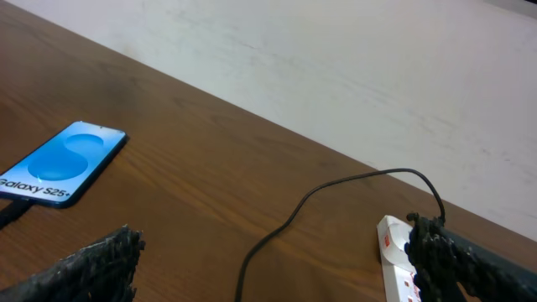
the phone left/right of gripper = Left.
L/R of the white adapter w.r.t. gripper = Right.
